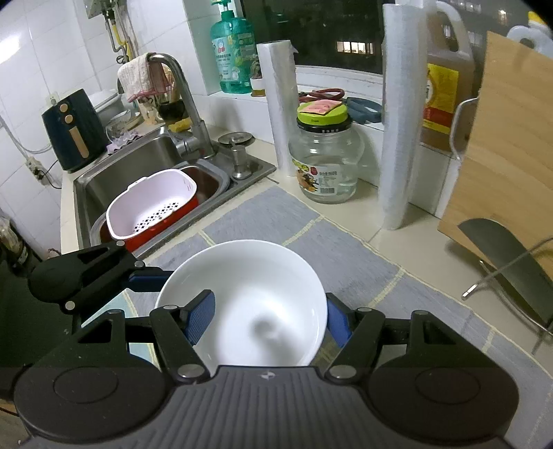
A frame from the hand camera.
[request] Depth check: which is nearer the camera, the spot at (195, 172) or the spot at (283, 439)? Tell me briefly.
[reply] The spot at (283, 439) is nearer.
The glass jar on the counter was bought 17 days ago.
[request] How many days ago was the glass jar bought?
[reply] 17 days ago
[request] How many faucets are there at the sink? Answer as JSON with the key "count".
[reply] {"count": 1}
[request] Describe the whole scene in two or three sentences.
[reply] A kitchen counter is seen from just behind a black gripper, with a white cup or bowl-like object between its jaws. A metal sink with a curved faucet is at the left, and a glass jar, upright rolls and a wooden board stand along the back and right. A grey cloth or mat with pale stripes covers part of the counter.
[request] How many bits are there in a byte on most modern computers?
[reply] Eight bits
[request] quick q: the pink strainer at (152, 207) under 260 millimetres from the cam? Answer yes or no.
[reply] No
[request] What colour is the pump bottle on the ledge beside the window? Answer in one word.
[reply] Green
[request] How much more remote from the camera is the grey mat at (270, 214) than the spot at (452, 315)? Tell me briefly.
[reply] Around 168 millimetres deeper.
